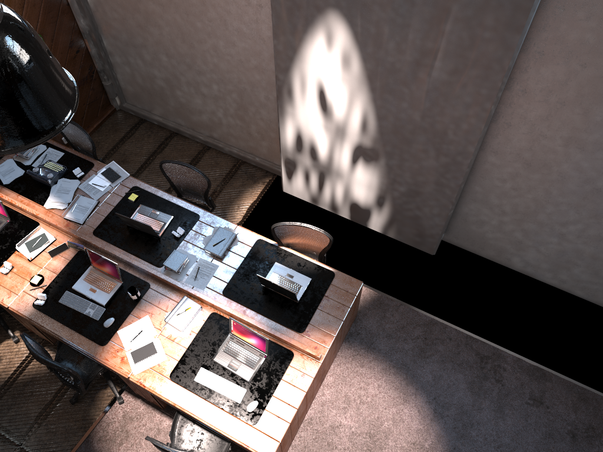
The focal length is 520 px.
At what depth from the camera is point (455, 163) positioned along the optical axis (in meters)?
4.49

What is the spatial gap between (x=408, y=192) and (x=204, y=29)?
8.51ft

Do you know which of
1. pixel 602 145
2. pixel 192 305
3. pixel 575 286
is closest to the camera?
pixel 602 145

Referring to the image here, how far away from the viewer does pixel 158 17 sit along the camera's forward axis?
5429 millimetres

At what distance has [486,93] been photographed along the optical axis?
3.81 meters

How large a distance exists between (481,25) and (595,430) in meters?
3.80

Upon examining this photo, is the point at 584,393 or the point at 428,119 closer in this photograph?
the point at 428,119

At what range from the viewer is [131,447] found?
4.75 m

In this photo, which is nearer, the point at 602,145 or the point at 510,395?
the point at 602,145

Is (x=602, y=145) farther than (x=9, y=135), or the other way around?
(x=602, y=145)

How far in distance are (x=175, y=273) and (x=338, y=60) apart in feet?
7.93

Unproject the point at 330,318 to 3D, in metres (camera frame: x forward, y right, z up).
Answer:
(4.65, 0.25, -0.82)

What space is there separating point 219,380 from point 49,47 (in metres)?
4.17

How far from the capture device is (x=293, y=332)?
4578 millimetres

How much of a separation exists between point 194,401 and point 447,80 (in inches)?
126

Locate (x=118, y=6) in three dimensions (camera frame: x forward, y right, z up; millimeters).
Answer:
(5591, -1958, 2355)

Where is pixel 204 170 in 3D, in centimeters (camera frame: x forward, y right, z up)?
(653, -121, 69)

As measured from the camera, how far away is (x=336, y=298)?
187 inches

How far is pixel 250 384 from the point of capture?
4320mm

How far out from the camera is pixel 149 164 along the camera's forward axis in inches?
260

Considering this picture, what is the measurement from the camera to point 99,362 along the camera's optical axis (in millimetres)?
4527

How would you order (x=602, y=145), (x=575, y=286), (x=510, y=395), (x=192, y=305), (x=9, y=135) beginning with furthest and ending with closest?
1. (x=575, y=286)
2. (x=510, y=395)
3. (x=192, y=305)
4. (x=602, y=145)
5. (x=9, y=135)

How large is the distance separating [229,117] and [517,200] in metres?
3.31
